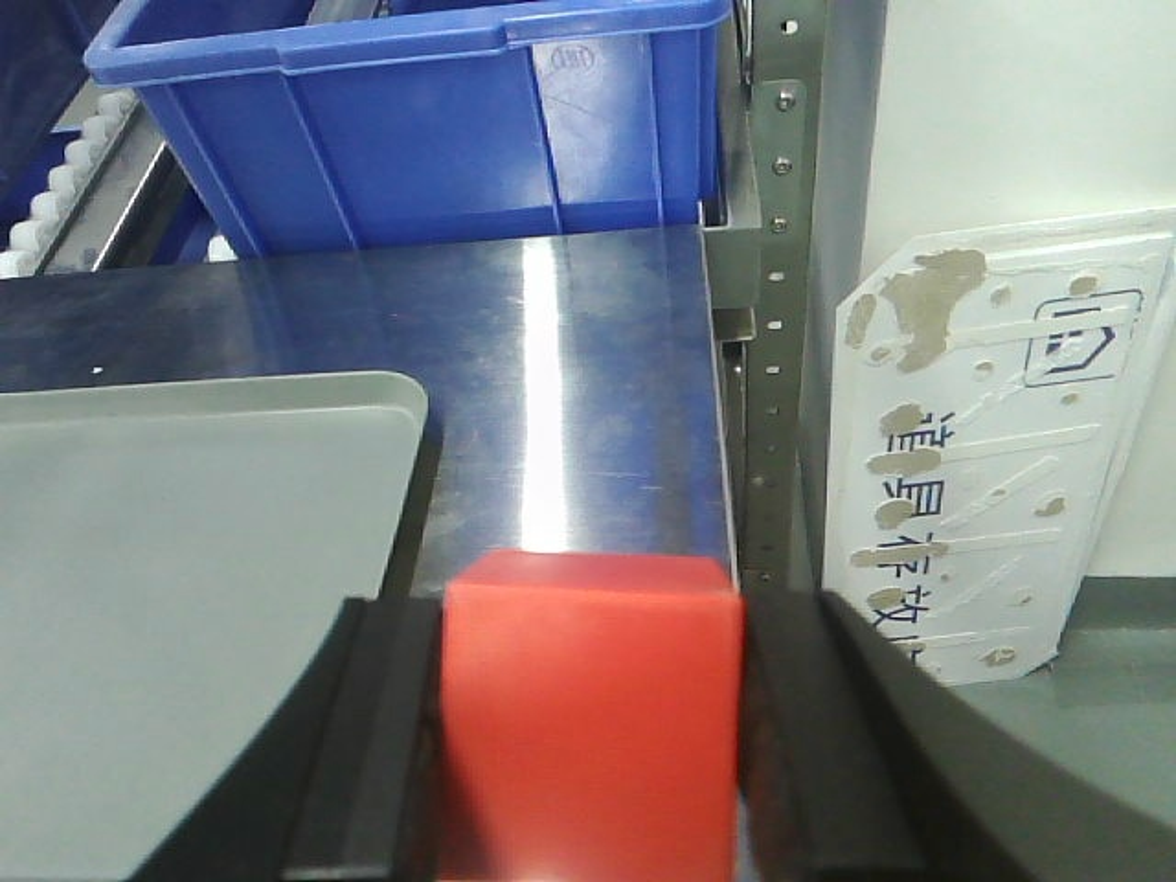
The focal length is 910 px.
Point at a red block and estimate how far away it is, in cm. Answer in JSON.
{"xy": [590, 708], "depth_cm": 10.0}
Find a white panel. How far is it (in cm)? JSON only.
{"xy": [991, 443], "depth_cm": 95.1}
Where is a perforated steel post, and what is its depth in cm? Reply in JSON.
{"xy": [789, 278], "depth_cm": 77.6}
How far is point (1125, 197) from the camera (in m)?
0.81
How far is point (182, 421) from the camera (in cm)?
48.4
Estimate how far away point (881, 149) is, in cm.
79.5
